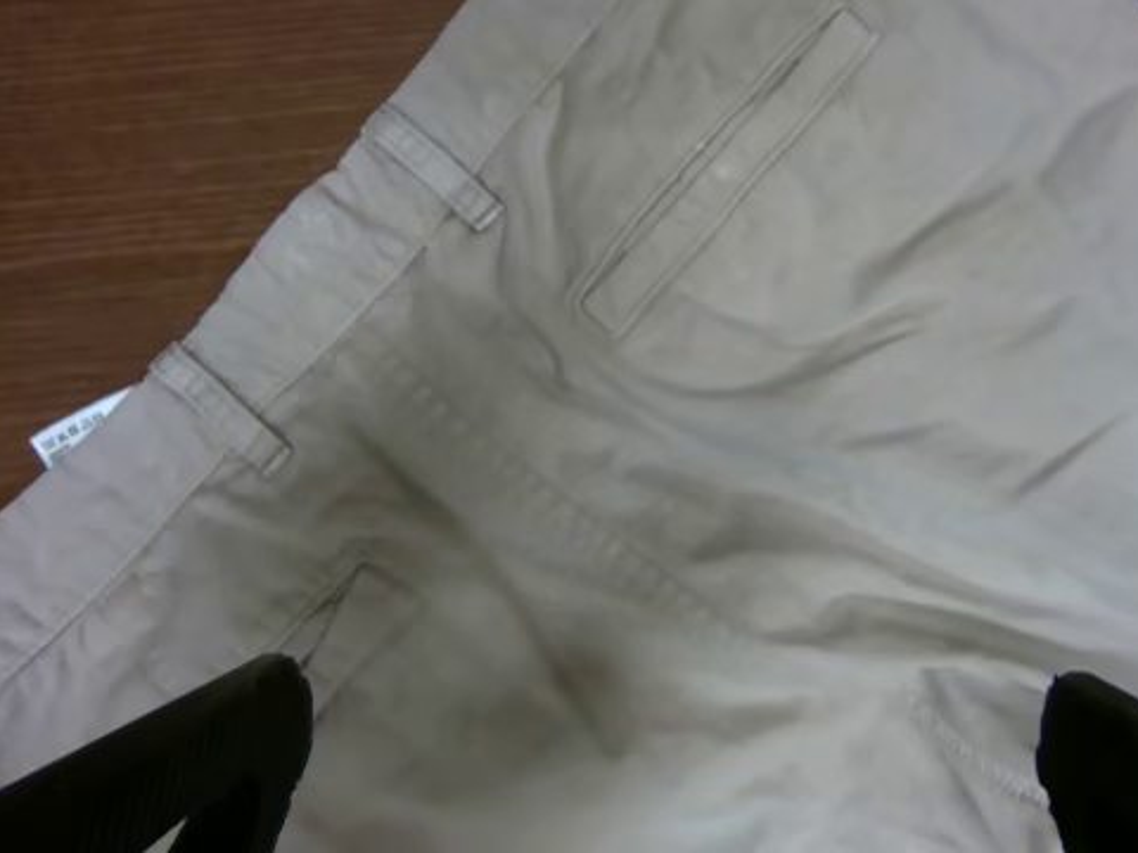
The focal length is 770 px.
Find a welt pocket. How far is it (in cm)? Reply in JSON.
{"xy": [726, 167], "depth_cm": 28.7}
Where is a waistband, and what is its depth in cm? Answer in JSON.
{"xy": [276, 309], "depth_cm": 26.5}
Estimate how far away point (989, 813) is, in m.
0.31
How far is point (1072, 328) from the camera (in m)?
0.30
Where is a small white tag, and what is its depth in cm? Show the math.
Location: (79, 434)
Endpoints: (37, 454), (130, 393)
Apparent size = sqrt((130 - 37)^2 + (454 - 393)^2) = 111 px
Actual size: about 3.6 cm
Distance = focal length * actual size / apparent size = 770 * 3.6 / 111 = 25.0 cm
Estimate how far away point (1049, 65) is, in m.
0.30
